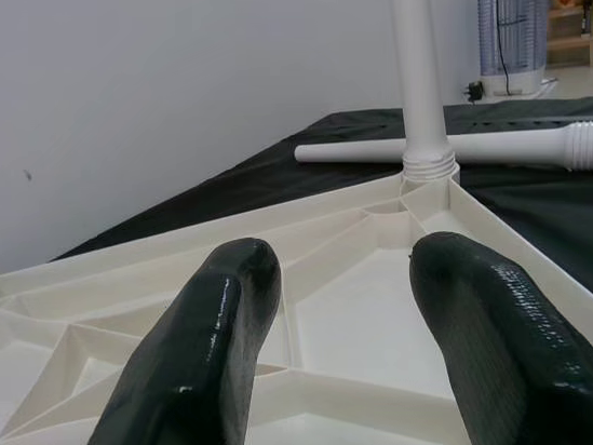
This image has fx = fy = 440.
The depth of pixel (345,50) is 0.887 m.
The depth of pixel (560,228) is 0.357 m.
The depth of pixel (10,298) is 0.410 m.
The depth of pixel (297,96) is 0.821 m.
